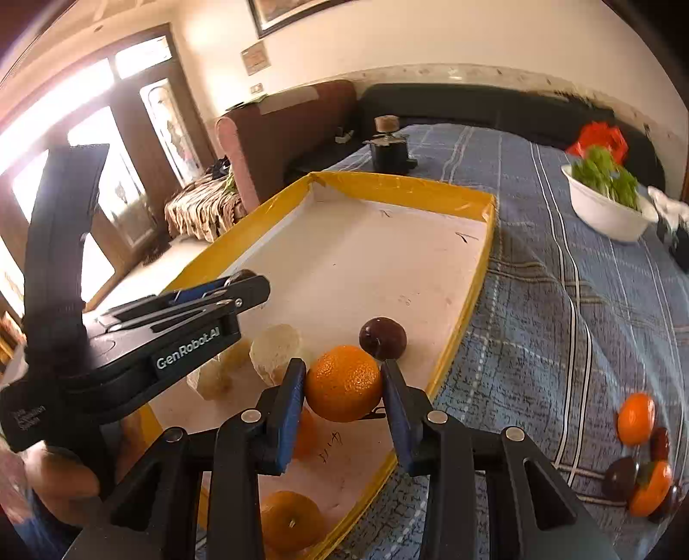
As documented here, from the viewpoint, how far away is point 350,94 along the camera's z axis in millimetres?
1368

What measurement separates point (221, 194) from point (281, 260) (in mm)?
1635

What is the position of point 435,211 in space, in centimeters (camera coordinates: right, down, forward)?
(10.0, -9.1, 25.7)

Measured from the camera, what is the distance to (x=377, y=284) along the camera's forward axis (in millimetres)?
213

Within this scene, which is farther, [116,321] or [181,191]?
[181,191]

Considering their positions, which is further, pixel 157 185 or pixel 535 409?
pixel 157 185

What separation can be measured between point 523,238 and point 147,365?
0.290m

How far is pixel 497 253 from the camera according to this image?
0.687 feet

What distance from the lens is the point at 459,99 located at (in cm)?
99.5

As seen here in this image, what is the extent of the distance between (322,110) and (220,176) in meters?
1.230

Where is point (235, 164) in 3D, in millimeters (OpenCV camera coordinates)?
(-521, -665, 1126)

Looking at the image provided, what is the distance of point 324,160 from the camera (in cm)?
120.5

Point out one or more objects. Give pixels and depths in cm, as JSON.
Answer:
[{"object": "orange", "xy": [343, 384], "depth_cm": 10.3}]

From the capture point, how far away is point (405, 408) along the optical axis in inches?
3.20

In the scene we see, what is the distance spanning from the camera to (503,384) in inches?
5.37

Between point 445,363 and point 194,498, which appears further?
point 445,363

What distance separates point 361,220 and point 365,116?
147.9 centimetres

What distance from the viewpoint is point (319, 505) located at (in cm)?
11.1
